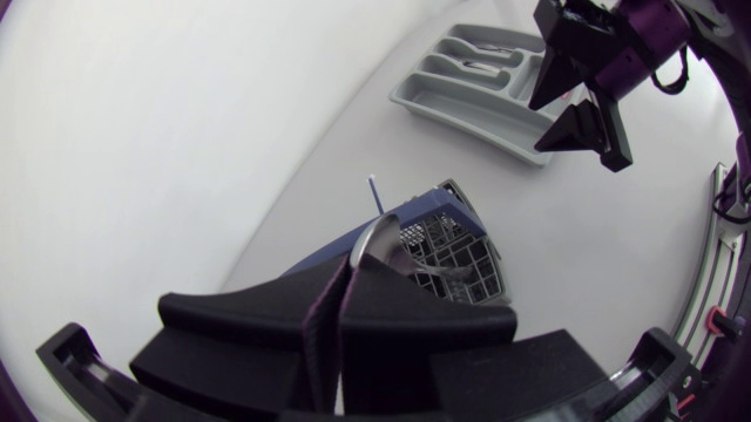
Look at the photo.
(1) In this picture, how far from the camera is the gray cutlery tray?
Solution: 48.3 cm.
